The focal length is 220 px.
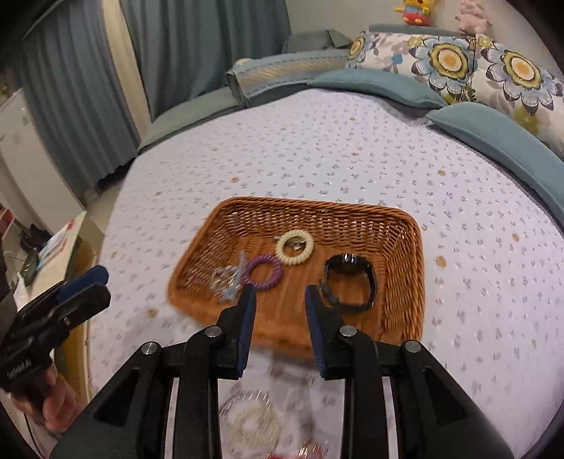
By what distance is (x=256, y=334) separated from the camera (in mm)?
187

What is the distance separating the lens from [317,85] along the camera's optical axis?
86.9 centimetres

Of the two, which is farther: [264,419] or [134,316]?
[134,316]

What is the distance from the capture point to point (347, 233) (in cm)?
28.4

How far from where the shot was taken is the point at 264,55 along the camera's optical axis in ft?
5.426

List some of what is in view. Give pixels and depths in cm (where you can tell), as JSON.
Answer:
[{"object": "wicker basket", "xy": [419, 268], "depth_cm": 19.1}, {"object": "clear bead bracelet", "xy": [221, 278]}, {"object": "purple spiral tie", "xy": [262, 273]}, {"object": "cream spiral hair tie", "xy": [294, 247]}, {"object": "black band", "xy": [350, 282]}, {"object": "low table", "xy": [59, 247]}]

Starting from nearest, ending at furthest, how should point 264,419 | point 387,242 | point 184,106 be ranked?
1. point 264,419
2. point 387,242
3. point 184,106

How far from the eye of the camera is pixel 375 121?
558 millimetres

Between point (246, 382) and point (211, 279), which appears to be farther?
point (211, 279)

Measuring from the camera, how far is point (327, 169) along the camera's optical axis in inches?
17.23

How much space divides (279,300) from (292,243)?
0.083 meters

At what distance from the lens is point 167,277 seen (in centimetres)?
31.9

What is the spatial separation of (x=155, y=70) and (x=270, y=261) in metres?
2.124

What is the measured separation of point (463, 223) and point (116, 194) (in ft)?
8.060

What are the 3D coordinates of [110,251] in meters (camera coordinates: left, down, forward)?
(0.399, 0.039, 0.392)

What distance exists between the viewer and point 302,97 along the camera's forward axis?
84.0 cm

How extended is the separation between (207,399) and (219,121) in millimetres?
993

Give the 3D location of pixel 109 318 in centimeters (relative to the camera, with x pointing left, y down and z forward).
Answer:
(30.7, 14.8, 27.5)
